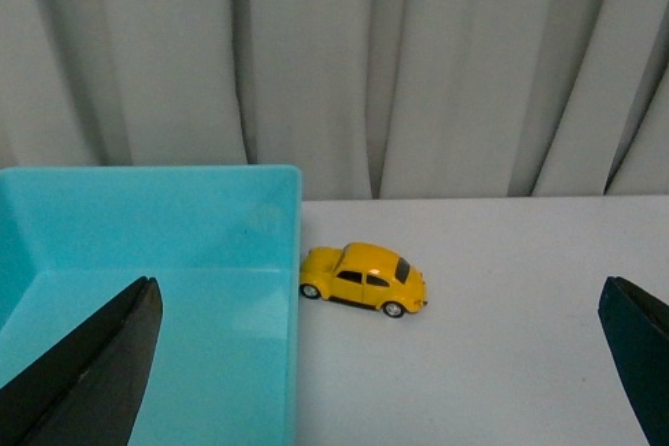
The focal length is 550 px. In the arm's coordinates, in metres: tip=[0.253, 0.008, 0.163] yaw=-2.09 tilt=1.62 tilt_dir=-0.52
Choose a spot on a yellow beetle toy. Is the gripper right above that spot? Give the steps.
Yellow beetle toy: pixel (364, 279)
Going straight down, the gripper lands: below the picture
Error right in the picture ≈ 0.030 m
Error up in the picture ≈ 0.258 m
Picture right, in the arm's axes = (cos(yaw), sin(yaw)) = (cos(-2.09), sin(-2.09)) = (-0.496, -0.868)
Picture up, in the arm's axes = (-sin(yaw), cos(yaw)) = (0.868, -0.496)
Move = error right × picture right + error up × picture up = 0.030 × (-0.496, -0.868) + 0.258 × (0.868, -0.496) = (0.209, -0.154) m
Goal = tip + move = (0.253, 0.008) + (0.209, -0.154) = (0.462, -0.146) m
Length of the move = √(0.209² + (-0.154)²) = 0.260 m
Lined up (within 0.02 m)? 0.260 ≥ 0.02, so no
